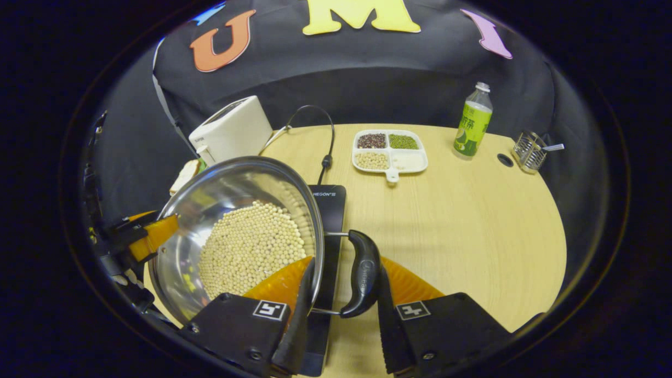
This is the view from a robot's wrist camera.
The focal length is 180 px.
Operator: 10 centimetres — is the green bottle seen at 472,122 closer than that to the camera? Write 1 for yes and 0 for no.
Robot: 0
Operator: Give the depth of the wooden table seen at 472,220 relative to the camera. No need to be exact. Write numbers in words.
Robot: Twenty-four centimetres
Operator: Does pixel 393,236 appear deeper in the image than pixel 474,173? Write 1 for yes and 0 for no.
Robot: 0
